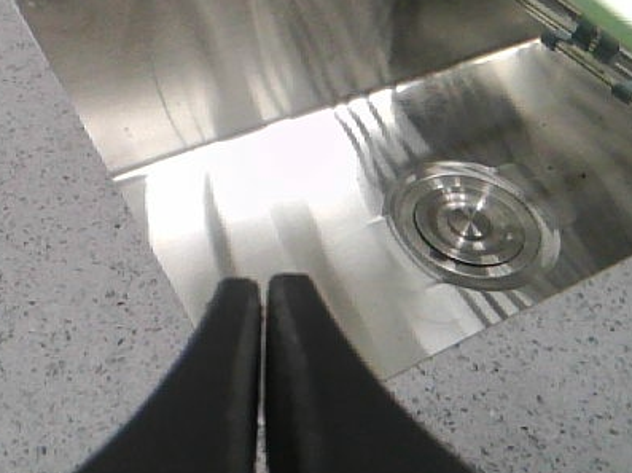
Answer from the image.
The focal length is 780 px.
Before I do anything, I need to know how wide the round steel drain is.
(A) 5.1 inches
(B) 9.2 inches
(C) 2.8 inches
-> (A)
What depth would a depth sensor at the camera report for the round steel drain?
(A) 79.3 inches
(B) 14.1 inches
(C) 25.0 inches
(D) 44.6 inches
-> (C)
